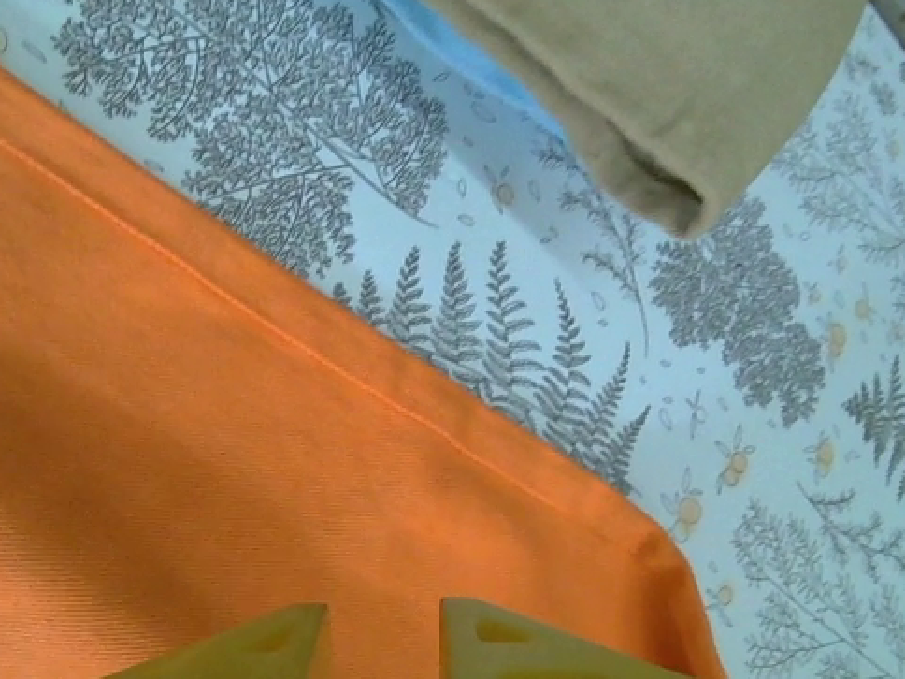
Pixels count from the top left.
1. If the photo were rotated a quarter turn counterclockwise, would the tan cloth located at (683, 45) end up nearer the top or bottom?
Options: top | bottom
top
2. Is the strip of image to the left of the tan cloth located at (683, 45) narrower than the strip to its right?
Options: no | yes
no
